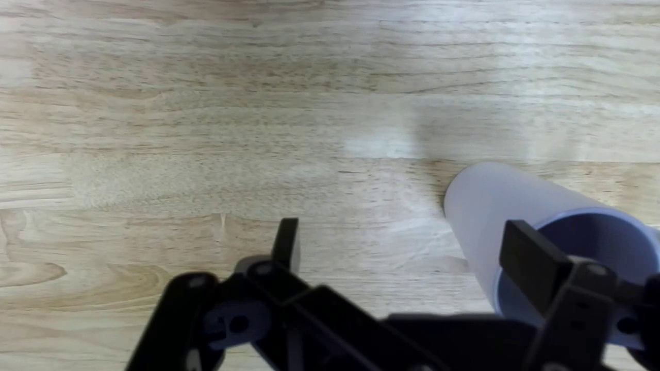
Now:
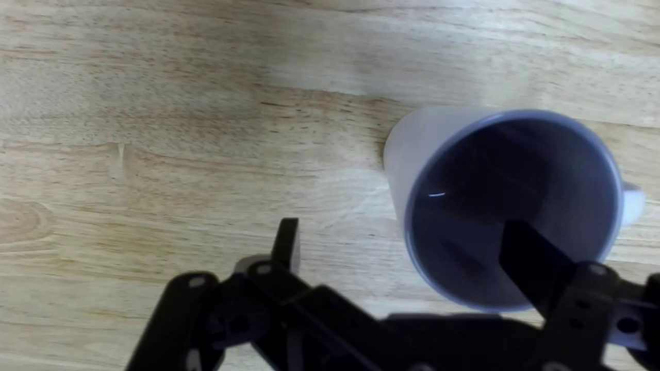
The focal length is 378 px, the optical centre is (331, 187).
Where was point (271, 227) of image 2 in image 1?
[350, 271]
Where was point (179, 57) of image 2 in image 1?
[268, 142]
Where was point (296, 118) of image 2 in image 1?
[367, 181]
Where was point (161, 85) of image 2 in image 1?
[254, 165]
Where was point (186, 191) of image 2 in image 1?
hidden
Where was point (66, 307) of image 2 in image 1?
hidden
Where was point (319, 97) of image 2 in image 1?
[386, 163]
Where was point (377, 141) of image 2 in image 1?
[438, 194]
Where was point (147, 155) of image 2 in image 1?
[245, 221]
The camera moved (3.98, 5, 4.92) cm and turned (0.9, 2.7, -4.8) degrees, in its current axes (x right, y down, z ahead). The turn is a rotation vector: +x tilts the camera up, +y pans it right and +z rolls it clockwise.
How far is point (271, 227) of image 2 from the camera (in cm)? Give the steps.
In image 1: (350, 271)
Lens distortion: small
Corrected for the turn = (350, 271) rotated by (-0.9, -2.7, 4.8) degrees = (325, 278)
Parallax in x = 325 - 271 = 54 px
Pixels from centre = 325 - 331 = -6 px
Depth = (focal length * move right - pixels from centre * move ahead) / parallax = (378 * 3.98 - (-6) * 4.92) / 54 = (1504.44 - (-29.52)) / 54 = 1533.96 / 54 = 28.4 cm
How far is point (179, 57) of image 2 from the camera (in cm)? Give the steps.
In image 1: (268, 142)
Lens distortion: small
Corrected for the turn = (268, 142) rotated by (-0.9, -2.7, 4.8) degrees = (253, 142)
Parallax in y = 142 - 57 = 85 px
Pixels from centre = 142 - 187 = -45 px
Depth = (focal length * move down - pixels from centre * move ahead) / parallax = (378 * 5 - (-45) * 4.92) / 85 = (1890 - (-221.4)) / 85 = 2111.4 / 85 = 24.8 cm
